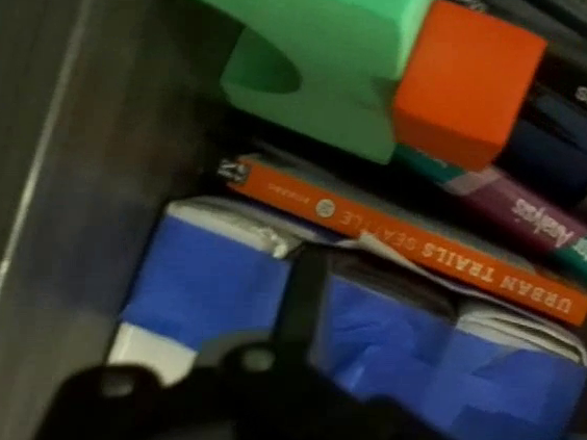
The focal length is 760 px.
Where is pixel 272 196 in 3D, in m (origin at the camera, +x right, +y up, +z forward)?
(-0.008, 0.010, 0.327)

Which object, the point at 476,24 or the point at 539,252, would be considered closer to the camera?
the point at 476,24

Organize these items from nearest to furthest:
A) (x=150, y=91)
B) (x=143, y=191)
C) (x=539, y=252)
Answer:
1. (x=150, y=91)
2. (x=143, y=191)
3. (x=539, y=252)

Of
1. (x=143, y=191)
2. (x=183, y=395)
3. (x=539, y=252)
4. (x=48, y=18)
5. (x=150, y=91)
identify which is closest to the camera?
(x=183, y=395)

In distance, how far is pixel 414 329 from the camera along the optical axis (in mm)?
289

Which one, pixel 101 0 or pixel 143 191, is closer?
pixel 101 0

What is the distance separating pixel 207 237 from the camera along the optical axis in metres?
0.302

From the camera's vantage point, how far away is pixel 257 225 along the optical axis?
304 millimetres

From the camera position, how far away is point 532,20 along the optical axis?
1.050ft

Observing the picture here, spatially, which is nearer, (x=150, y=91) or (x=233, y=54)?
(x=150, y=91)

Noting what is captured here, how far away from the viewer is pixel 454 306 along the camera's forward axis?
0.305 m

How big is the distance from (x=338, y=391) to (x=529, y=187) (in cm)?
26.3

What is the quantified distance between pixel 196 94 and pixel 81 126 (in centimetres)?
8.0

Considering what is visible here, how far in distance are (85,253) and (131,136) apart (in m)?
0.041

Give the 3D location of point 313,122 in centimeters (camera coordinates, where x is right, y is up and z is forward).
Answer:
(0.8, 3.9, 30.6)

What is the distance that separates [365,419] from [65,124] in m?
0.144

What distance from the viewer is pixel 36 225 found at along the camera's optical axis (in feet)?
0.727

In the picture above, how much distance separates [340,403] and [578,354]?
8.60 inches

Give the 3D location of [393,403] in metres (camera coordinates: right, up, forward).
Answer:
(0.013, -0.023, 0.096)

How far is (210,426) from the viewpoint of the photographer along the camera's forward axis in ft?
0.370

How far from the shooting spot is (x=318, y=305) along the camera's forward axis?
0.135 m

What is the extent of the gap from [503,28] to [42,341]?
0.568 ft

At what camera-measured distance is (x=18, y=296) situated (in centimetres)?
22.9
